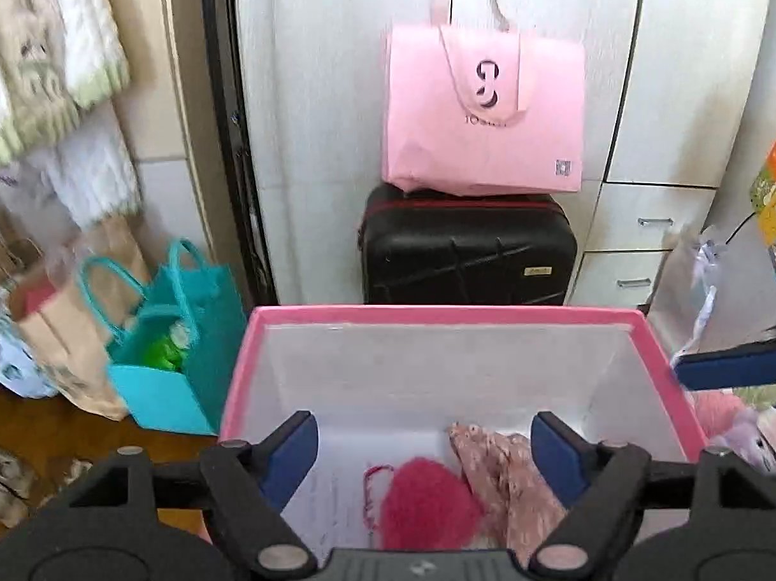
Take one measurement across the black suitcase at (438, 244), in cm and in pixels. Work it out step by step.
Real span ≈ 35.7 cm
Endpoints: (358, 243), (576, 247)
Span in the image = sqrt((576 - 358)^2 + (247 - 243)^2) = 218 px
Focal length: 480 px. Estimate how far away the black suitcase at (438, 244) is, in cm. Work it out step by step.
Distance = focal length * real span / span in the image = 480 * 35.7 / 218 = 78.6 cm
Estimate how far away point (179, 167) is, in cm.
90.0
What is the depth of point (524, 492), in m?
0.225
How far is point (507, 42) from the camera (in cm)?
65.4
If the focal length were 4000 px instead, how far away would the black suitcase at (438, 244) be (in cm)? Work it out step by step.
Distance = focal length * real span / span in the image = 4000 * 35.7 / 218 = 655.0 cm
